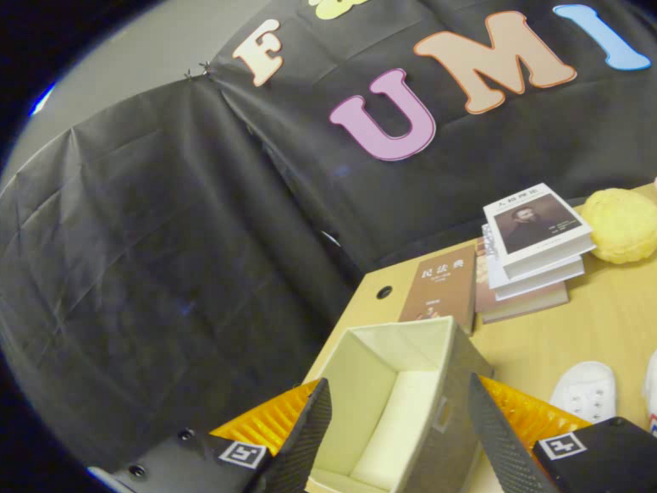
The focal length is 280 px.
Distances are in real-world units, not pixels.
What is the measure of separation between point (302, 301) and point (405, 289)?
46.0cm

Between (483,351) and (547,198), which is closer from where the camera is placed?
(483,351)

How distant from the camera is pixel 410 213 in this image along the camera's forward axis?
0.954m

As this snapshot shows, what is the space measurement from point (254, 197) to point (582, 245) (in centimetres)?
103.9

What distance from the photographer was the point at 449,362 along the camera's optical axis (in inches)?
9.31

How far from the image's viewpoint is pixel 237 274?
0.935m

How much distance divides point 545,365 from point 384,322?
0.430 m

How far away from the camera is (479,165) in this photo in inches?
28.34

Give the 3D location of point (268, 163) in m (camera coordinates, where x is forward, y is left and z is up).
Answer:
(1.107, 0.264, 0.393)

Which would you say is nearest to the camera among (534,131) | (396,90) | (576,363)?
(576,363)

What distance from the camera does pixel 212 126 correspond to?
3.416ft

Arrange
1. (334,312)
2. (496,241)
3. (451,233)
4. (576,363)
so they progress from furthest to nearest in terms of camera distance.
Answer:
(334,312), (451,233), (496,241), (576,363)

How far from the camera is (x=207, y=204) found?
3.119 feet

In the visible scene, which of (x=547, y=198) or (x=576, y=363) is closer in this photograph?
(x=576, y=363)

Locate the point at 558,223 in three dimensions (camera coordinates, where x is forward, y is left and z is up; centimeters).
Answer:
(36.6, -39.5, 6.1)

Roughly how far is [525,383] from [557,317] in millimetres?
145

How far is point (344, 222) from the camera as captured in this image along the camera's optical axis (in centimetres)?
109.3

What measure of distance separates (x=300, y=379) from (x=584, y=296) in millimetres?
914

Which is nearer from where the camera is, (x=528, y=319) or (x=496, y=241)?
(x=528, y=319)

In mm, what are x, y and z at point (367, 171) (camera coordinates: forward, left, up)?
(952, -124, 307)

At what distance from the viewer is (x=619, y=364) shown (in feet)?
0.577

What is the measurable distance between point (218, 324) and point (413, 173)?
84.7 cm

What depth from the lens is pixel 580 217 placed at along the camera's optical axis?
0.333 meters
